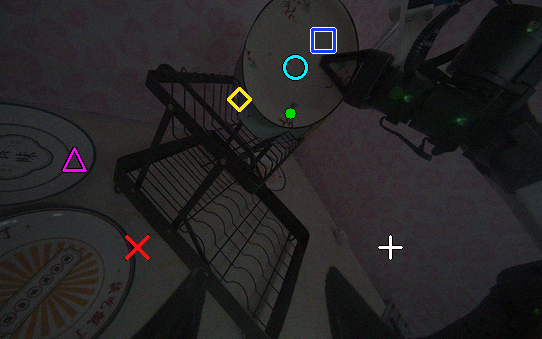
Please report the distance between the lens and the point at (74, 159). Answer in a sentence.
Its depth is about 35.6 centimetres.
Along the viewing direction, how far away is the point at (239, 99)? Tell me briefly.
About 41.8 centimetres from the camera.
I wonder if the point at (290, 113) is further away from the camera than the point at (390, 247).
No.
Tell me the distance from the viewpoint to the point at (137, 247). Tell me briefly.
Approximately 33.8 centimetres.
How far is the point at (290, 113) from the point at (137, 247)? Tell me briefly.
Estimated: 35.7 centimetres.
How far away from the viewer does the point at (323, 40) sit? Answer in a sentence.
It's about 30.2 centimetres away.
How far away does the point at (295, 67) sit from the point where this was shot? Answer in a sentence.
It's 33.1 centimetres away.
